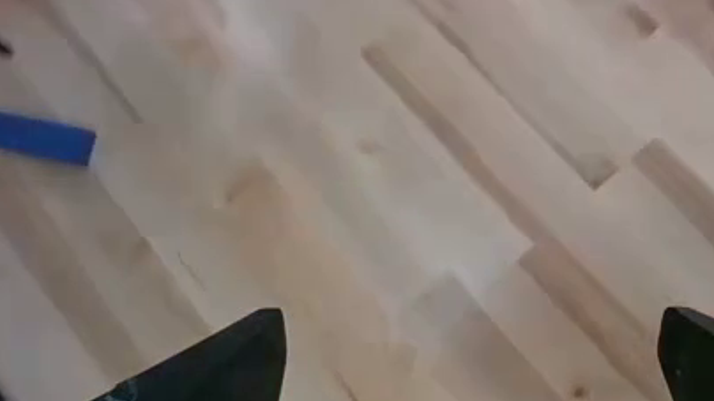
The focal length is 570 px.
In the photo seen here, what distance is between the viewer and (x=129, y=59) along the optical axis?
407 mm

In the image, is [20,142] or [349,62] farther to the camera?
[20,142]

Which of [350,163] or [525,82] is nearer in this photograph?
[525,82]

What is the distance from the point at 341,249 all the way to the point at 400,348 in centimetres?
6.6

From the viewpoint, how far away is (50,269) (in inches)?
15.72

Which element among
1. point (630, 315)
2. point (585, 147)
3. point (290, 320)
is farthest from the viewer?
point (290, 320)

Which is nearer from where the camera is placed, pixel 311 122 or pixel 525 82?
pixel 525 82

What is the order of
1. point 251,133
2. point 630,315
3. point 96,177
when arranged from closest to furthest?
point 630,315
point 251,133
point 96,177

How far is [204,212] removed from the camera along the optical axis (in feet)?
1.216

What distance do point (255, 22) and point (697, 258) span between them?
0.973 ft

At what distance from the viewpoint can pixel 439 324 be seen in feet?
1.024

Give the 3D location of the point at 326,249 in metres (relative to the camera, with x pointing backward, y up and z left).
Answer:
(-0.341, -0.029, 0.017)

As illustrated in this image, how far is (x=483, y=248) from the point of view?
31.1cm

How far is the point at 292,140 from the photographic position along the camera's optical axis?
1.179 ft

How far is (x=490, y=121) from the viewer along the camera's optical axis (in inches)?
12.70

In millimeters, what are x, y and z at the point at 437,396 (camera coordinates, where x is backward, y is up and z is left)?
(-306, -107, -44)

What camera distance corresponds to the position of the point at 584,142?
11.95 inches

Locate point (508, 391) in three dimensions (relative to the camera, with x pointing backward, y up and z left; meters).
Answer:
(-0.294, -0.102, -0.081)

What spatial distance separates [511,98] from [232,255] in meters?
0.190

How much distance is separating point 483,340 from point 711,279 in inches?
4.80

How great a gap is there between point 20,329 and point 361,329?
0.233 m

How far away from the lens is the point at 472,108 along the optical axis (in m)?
0.327

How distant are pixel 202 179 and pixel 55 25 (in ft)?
0.537
